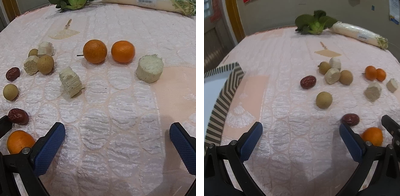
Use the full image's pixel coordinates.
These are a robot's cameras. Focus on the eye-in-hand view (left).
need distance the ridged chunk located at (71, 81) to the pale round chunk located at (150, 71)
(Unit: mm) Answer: 88
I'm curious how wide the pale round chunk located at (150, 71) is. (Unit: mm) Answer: 31
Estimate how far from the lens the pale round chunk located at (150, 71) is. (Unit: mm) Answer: 137
